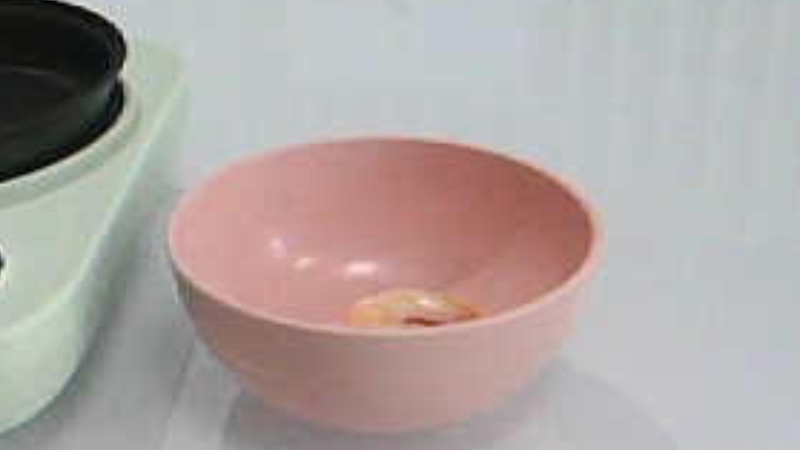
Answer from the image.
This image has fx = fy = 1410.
Prompt: How wide should I open the fingers to get around the pink bowl located at <293, 233> (inches)? Reply in plain English.
Response: The pink bowl located at <293, 233> has a width of 4.5 inches.

Prompt: If I'm looking through this camera, how far away is the pink bowl located at <293, 233> (inches)? Reply in plain English.
Response: The camera is separated from the pink bowl located at <293, 233> by 19.0 inches.

